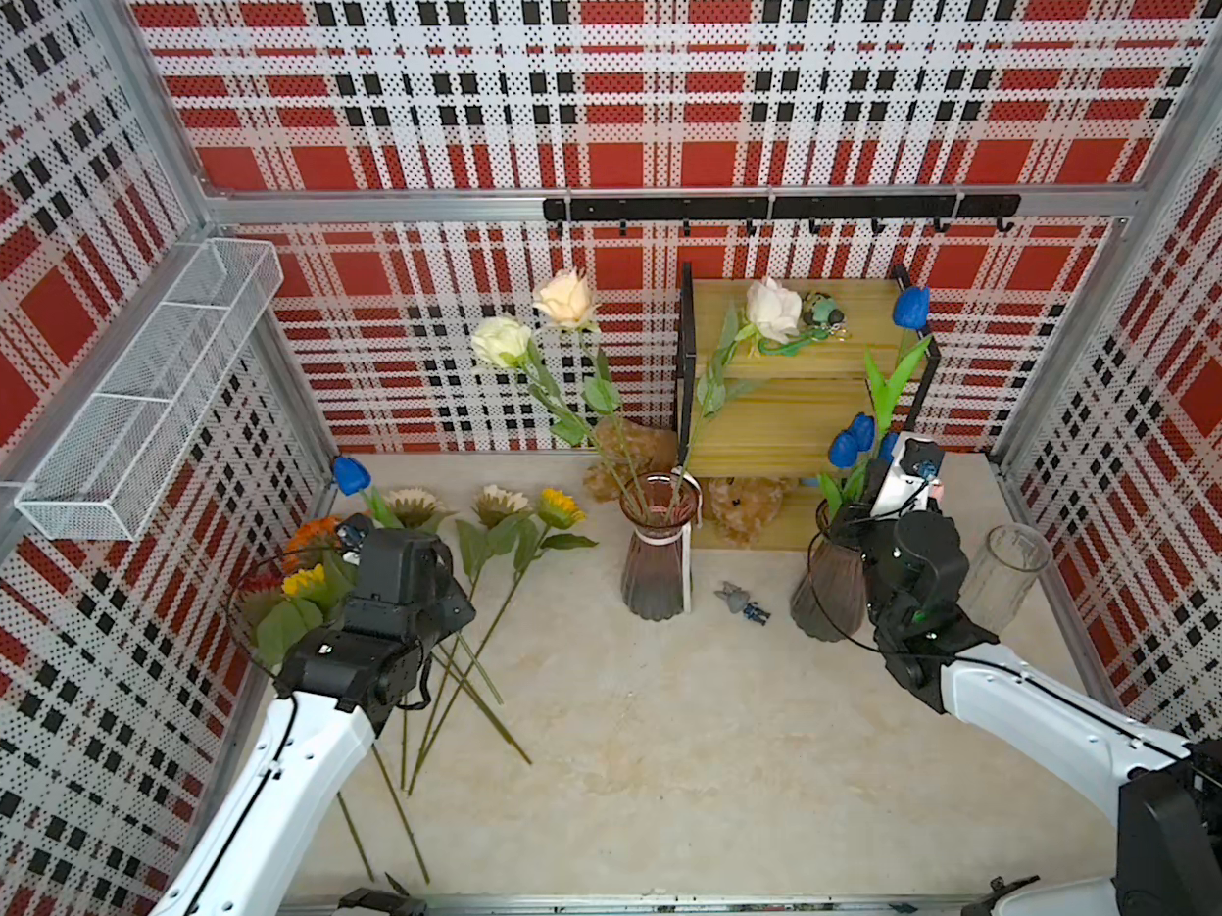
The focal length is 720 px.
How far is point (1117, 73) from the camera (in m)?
0.822
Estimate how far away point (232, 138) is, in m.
0.865
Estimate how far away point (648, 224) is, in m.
0.965
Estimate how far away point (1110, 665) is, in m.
1.030
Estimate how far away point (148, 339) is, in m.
0.767
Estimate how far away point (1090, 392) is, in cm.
106.8
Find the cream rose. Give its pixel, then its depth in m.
(566, 296), 0.778 m
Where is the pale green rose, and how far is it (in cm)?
(504, 340), 80.2 cm
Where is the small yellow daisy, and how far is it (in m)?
(317, 573), 1.013 m
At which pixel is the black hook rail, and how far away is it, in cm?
(877, 209), 91.1 cm
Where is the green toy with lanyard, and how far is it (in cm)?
(821, 318), 89.4 cm
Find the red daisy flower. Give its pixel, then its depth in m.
(256, 595), 1.008 m
